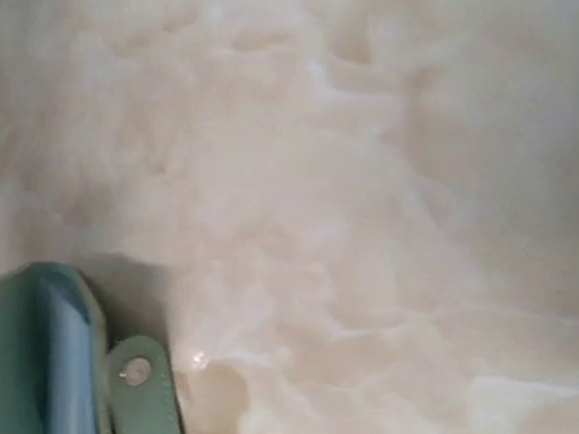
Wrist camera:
How far is point x=260, y=132 to the card holder at x=29, y=386 (centimeters)?

About 12.5 cm.

What depth does the camera see the card holder at x=29, y=386 at (centimeters)?

About 22.1 cm.

Tell me how far into the scene point x=260, y=132 sits, measured from the camera. In centimeters, please.

About 17.7 cm.

What's the range from the camera to point x=25, y=205 (centimeters)?

About 29.8 cm.

